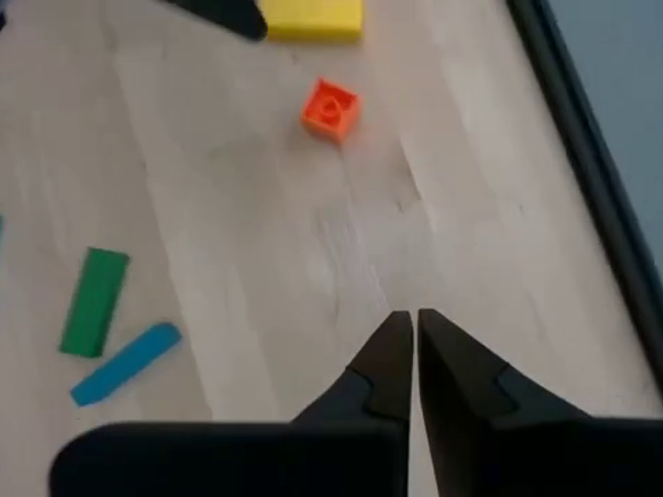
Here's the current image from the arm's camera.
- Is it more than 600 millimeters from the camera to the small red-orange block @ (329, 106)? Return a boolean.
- False
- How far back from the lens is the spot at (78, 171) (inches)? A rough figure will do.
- About 14 inches.
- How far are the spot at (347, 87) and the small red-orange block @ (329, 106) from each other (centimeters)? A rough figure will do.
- They're about 3 centimeters apart.
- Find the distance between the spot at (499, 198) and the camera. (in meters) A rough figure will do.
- Its depth is about 0.32 meters.
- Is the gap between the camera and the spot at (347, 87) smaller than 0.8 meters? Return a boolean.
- True
